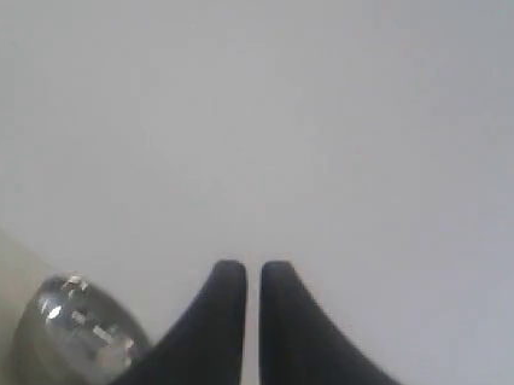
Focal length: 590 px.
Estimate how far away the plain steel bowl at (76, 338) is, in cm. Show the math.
Physical span ~ 10.6 cm
Opposite edges: (18, 375), (116, 302)
Span in pixels = sqrt((116 - 18)**2 + (375 - 302)**2) = 122 px
Depth = focal length * physical span / span in pixels = 590 * 10.6 / 122 = 51.3 cm
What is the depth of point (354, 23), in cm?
61.9
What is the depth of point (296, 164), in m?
0.67
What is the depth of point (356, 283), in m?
0.73
